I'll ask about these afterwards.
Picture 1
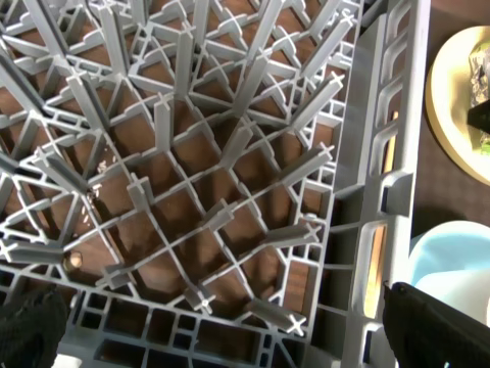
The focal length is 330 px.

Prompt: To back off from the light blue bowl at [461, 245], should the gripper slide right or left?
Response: Left.

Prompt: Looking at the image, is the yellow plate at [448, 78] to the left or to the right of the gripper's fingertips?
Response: Right.

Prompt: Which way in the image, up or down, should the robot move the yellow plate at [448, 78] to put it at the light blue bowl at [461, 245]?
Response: Down.

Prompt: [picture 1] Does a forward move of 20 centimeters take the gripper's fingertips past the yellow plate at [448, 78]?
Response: No.

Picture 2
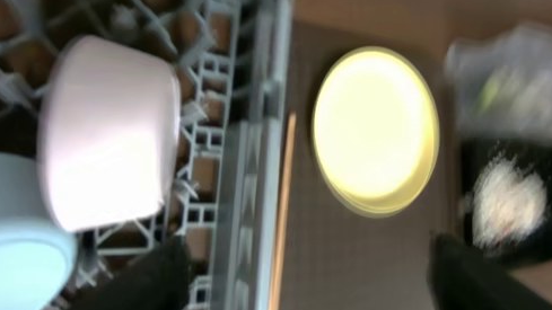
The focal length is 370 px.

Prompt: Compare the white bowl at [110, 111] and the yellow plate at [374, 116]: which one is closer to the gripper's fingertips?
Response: The white bowl.

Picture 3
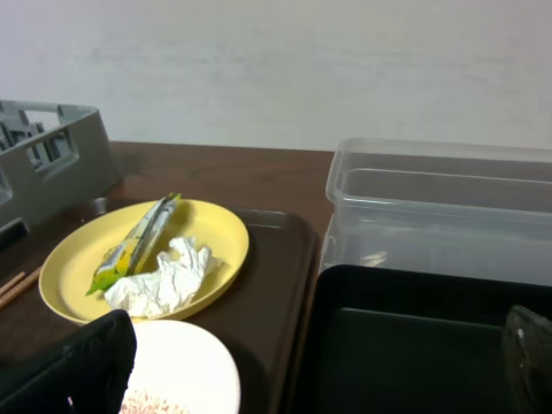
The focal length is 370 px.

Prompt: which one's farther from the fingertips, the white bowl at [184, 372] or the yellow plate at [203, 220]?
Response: The yellow plate.

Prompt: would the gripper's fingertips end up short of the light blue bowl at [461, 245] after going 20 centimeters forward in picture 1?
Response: No.

